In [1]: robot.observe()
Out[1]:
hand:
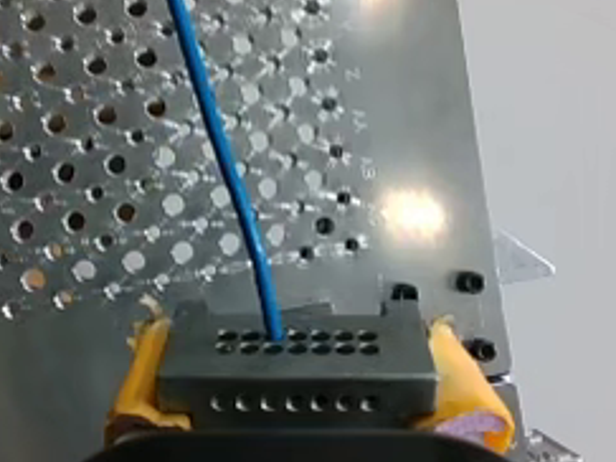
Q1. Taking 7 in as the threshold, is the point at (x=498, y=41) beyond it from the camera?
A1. yep

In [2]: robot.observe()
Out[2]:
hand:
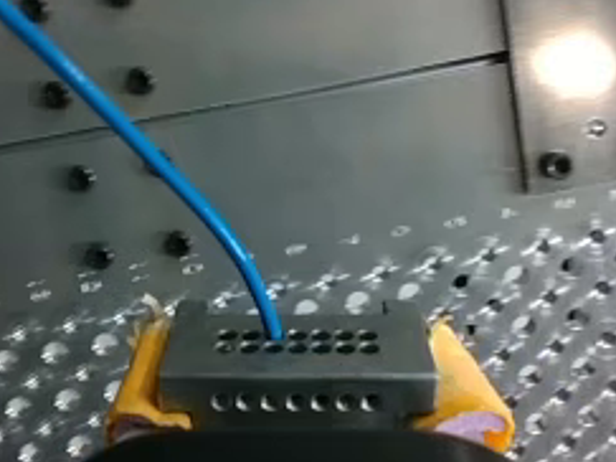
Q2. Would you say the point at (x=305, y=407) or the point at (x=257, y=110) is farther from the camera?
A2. the point at (x=257, y=110)

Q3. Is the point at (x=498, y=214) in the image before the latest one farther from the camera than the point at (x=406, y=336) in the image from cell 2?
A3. yep

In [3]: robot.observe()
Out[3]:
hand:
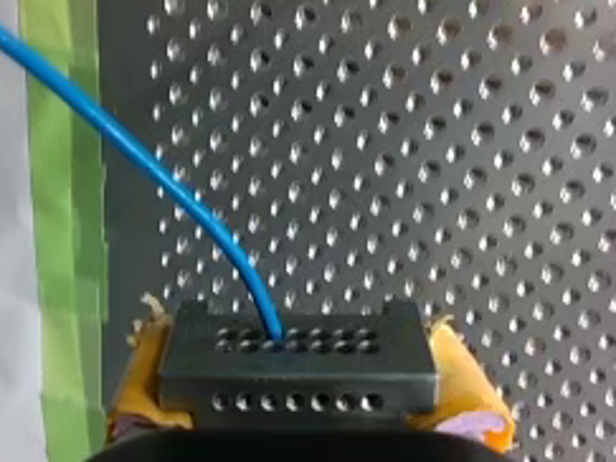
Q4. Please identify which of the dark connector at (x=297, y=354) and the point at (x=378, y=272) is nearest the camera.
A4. the dark connector at (x=297, y=354)

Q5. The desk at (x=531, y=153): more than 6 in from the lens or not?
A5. yep

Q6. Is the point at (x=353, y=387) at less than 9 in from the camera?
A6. yep

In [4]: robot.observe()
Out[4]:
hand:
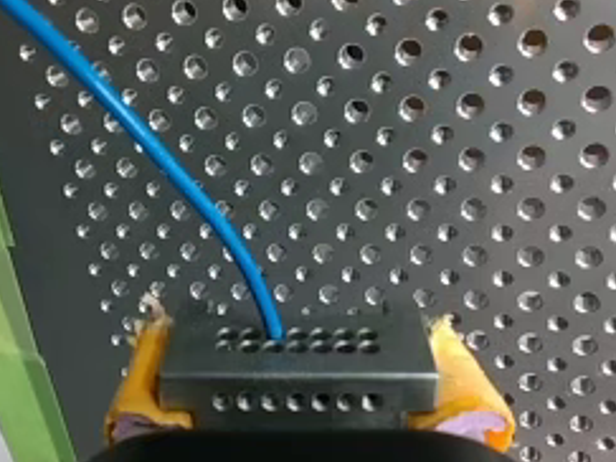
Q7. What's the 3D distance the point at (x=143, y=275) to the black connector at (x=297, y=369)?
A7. 9.5 in

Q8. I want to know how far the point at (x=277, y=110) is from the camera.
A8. 11.3 in

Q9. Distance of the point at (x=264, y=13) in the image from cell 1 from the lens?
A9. 12.4 in

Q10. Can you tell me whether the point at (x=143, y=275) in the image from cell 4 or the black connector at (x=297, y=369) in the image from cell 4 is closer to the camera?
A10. the black connector at (x=297, y=369) in the image from cell 4

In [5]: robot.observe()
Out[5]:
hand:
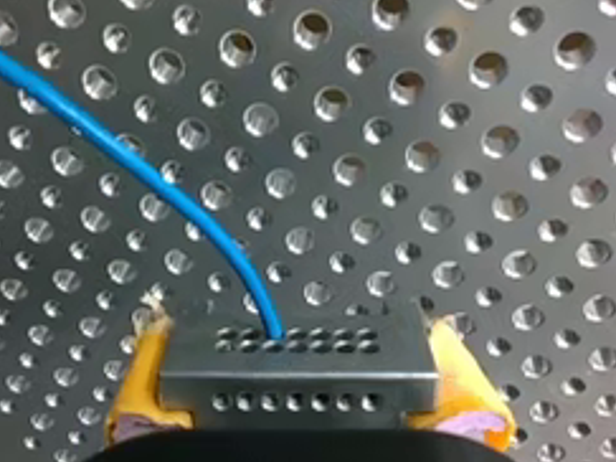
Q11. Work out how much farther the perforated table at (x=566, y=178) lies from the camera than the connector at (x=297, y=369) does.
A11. 3.7 in

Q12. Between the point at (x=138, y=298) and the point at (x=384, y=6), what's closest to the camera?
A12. the point at (x=384, y=6)

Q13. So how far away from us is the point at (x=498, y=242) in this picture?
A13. 8.6 in

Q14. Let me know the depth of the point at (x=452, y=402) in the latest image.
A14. 4.5 in

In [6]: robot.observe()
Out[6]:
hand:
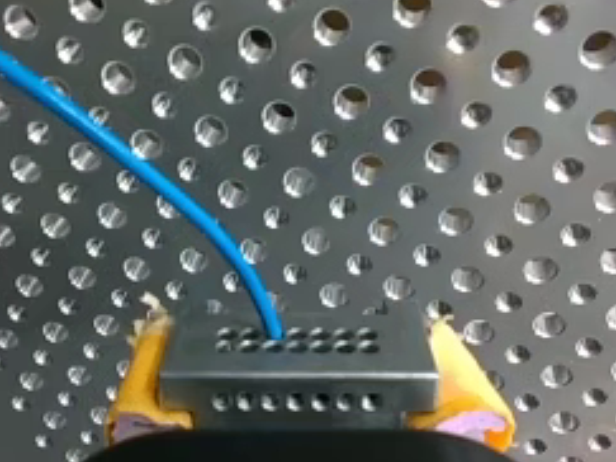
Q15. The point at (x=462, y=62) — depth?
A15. 7.5 in

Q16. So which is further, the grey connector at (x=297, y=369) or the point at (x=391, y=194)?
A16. the point at (x=391, y=194)

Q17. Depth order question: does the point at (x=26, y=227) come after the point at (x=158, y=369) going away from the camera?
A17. yep

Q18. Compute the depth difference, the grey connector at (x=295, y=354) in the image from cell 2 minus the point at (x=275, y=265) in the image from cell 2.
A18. -6.6 in

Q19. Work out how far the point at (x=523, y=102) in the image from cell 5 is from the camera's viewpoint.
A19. 7.7 in

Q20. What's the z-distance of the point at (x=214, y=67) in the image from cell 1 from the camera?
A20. 12.2 in

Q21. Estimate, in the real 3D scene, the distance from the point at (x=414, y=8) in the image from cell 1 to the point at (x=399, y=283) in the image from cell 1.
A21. 4.5 in

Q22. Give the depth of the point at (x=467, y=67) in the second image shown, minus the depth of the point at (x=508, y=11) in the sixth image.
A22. 3.6 in

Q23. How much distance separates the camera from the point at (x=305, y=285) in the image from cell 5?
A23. 9.3 in

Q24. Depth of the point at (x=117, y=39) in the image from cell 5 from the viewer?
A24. 7.9 in

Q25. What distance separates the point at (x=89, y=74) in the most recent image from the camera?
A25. 8.1 in

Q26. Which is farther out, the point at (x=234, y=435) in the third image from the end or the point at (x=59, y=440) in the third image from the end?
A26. the point at (x=59, y=440) in the third image from the end

